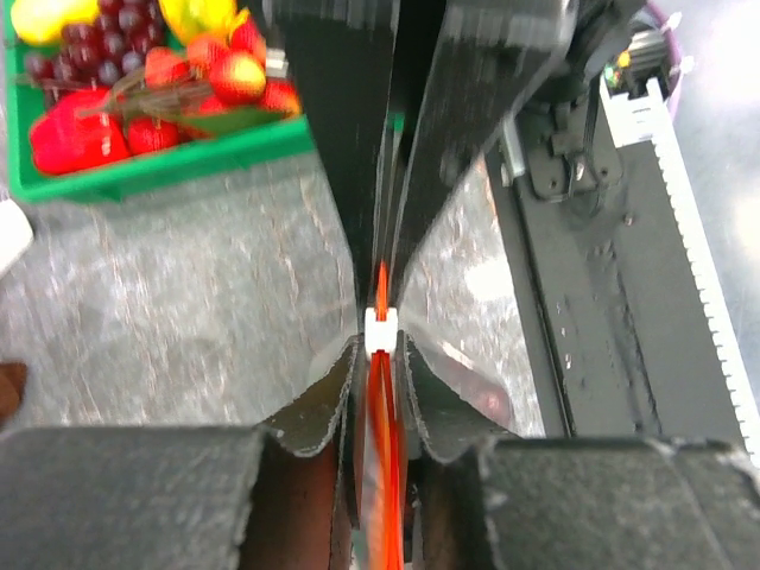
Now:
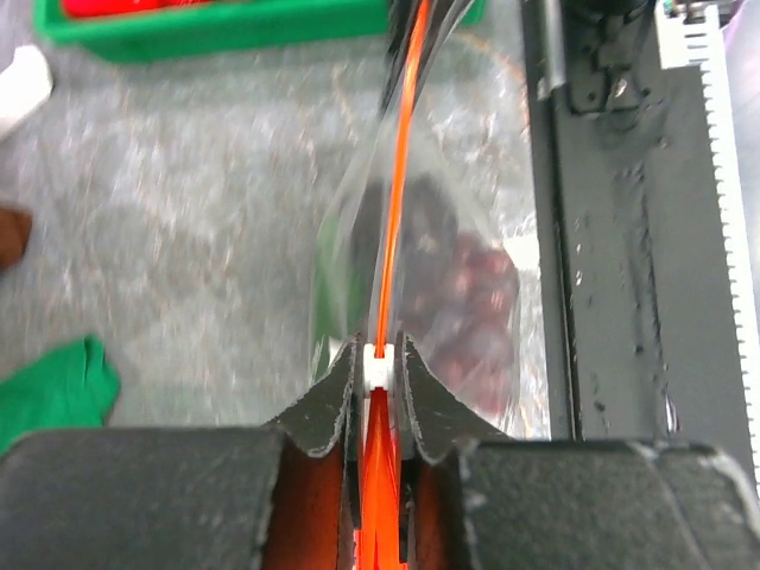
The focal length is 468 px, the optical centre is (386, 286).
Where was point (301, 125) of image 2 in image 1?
[277, 242]
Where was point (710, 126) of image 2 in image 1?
[670, 196]
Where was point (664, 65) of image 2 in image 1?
[617, 144]
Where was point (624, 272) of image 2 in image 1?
[611, 350]
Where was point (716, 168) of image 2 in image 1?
[683, 236]
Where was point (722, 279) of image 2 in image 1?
[707, 345]
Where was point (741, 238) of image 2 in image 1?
[719, 301]
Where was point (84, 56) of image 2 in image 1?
[61, 202]
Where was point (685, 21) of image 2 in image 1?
[630, 97]
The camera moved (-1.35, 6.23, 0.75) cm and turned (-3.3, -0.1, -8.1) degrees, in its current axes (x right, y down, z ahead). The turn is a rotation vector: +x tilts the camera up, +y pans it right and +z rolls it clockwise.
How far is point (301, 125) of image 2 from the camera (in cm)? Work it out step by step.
Match in image 1: (277, 242)
Lens distortion: small
With the camera's turn undone = (277, 242) rotated by (3.3, 0.1, 8.1) degrees = (286, 200)
Shift in y = 200 - 125 = 75 px
Pixels from centre = 200 - 286 = -86 px
Depth = (focal length × move down - pixels from centre × move ahead) / shift = (468 × 6.23 - (-86) × 0.75) / 75 = (2915.64 - (-64.5)) / 75 = 2980.14 / 75 = 39.7 cm
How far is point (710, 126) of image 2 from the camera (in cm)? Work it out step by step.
Match in image 1: (670, 196)
Lens distortion: small
With the camera's turn undone = (670, 196) rotated by (3.3, 0.1, 8.1) degrees = (686, 209)
Shift in y = 209 - 126 = 83 px
Pixels from centre = 209 - 286 = -77 px
Depth = (focal length × move down - pixels from centre × move ahead) / shift = (468 × 6.23 - (-77) × 0.75) / 83 = (2915.64 - (-57.75)) / 83 = 2973.39 / 83 = 35.8 cm
